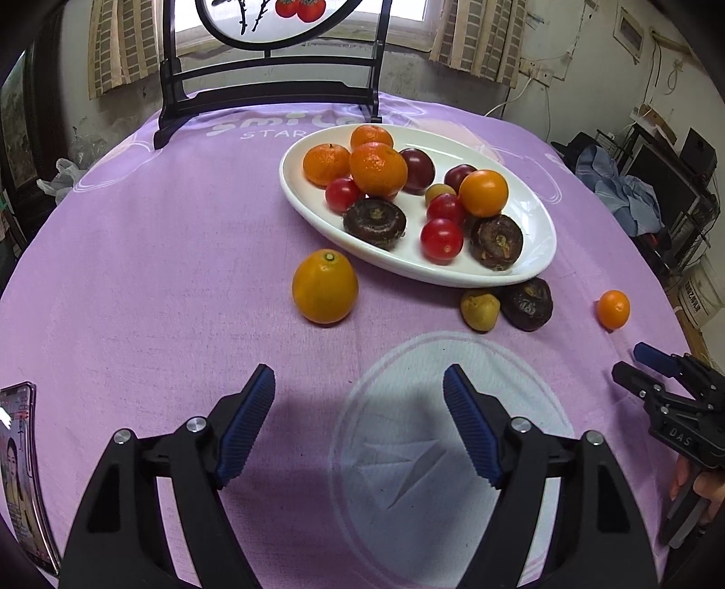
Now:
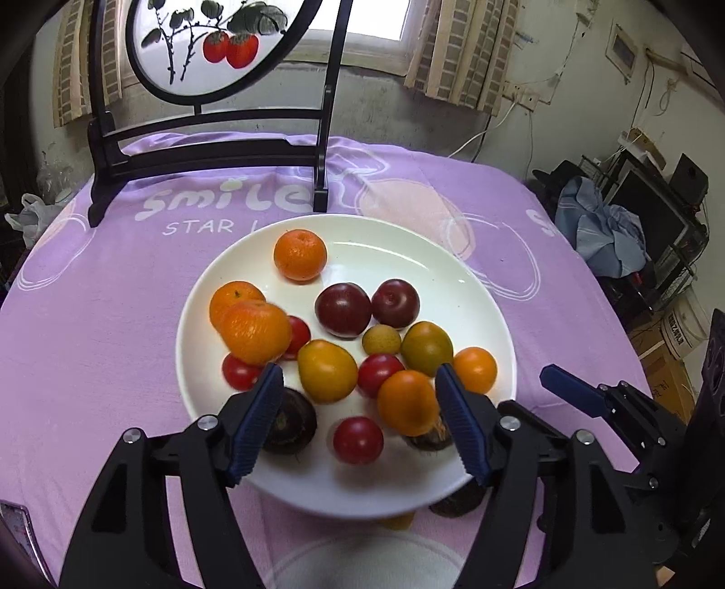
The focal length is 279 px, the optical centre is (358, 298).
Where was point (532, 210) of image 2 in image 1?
[550, 154]
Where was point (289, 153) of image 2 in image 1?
[344, 93]
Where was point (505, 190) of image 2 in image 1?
[525, 138]
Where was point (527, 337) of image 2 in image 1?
[556, 225]
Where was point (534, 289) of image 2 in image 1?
[556, 199]
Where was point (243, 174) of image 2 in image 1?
[304, 109]
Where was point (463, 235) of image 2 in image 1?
[494, 155]
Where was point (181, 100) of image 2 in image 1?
[251, 46]
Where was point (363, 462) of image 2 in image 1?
[449, 253]
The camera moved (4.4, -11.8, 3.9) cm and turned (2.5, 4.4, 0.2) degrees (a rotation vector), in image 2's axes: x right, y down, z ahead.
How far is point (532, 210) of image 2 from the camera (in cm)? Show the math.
Match in image 1: (550, 154)
Lens distortion: too large to triangulate
Depth by eye: about 42.7 cm
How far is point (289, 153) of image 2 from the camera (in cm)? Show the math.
Match in image 1: (344, 93)
Lens distortion: too large to triangulate
Depth by eye: about 33.2 cm
